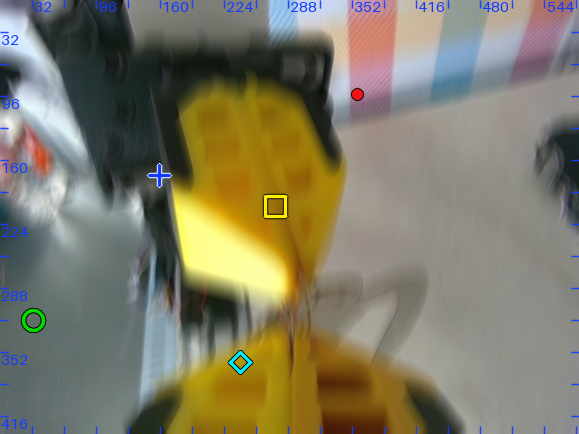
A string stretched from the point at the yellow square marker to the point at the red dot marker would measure 682 mm.
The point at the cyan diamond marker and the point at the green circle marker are 538 mm apart.
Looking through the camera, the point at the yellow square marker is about 91 mm away.
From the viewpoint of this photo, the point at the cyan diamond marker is 74 mm away.
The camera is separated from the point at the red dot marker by 710 mm.
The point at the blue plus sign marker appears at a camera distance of 148 mm.
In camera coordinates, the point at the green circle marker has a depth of 481 mm.
